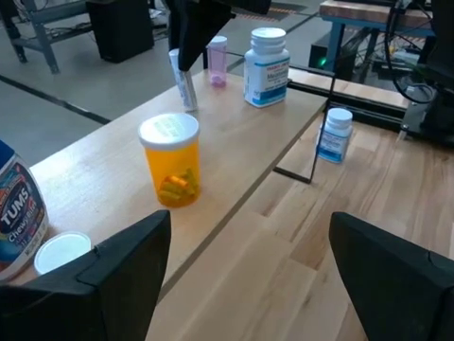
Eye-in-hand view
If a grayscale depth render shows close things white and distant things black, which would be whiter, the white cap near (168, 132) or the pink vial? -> the white cap
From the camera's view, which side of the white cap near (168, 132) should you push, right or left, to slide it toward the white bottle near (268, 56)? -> left
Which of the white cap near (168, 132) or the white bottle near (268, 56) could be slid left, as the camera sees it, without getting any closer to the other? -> the white cap
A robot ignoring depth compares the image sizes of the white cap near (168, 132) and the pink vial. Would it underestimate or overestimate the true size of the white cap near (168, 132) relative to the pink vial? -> overestimate
